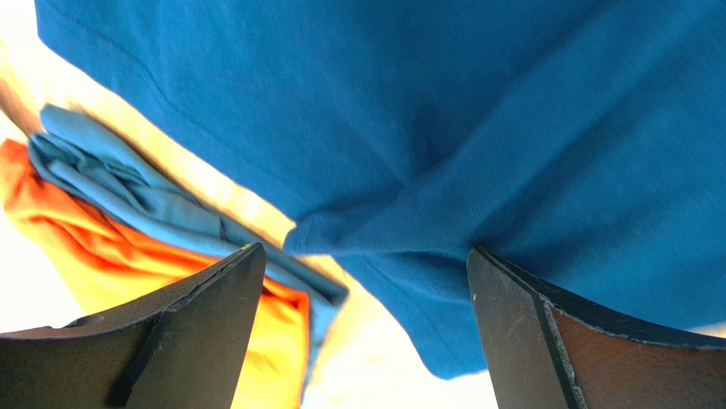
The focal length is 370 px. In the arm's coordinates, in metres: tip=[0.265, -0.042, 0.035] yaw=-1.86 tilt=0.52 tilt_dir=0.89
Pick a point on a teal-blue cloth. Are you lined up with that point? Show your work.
Teal-blue cloth: at (442, 125)
Spot straight below the gripper: (380, 236)
Gap right in the image ≈ 0.016 m
Gap up in the image ≈ 0.048 m
Image right, in the arm's axes = (cos(yaw), sin(yaw)) = (cos(-1.86), sin(-1.86)) = (-0.285, -0.958)
Image up, in the arm's axes = (-sin(yaw), cos(yaw)) = (0.958, -0.285)
Move = gap right × image right + gap up × image up = 0.016 × (-0.285, -0.958) + 0.048 × (0.958, -0.285) = (0.041, -0.029) m
Goal = tip + move = (0.265, -0.042) + (0.041, -0.029) = (0.306, -0.071) m
Length of the move = √(0.041² + (-0.029)²) = 0.050 m
Lined up (within 0.02 m)? 0.050 ≥ 0.02, so no
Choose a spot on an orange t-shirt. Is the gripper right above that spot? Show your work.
Orange t-shirt: at (114, 264)
Spot straight below the gripper: (380, 236)
Gap right in the image ≈ -0.160 m
Gap up in the image ≈ -0.061 m
Image right, in the arm's axes = (cos(yaw), sin(yaw)) = (cos(-1.86), sin(-1.86)) = (-0.285, -0.958)
Image up, in the arm's axes = (-sin(yaw), cos(yaw)) = (0.958, -0.285)
Move = gap right × image right + gap up × image up = -0.160 × (-0.285, -0.958) + (-0.061) × (0.958, -0.285) = (-0.013, 0.171) m
Goal = tip + move = (0.265, -0.042) + (-0.013, 0.171) = (0.252, 0.129) m
Length of the move = √((-0.013)² + 0.171²) = 0.171 m
Lined up (within 0.02 m)? 0.171 ≥ 0.02, so no
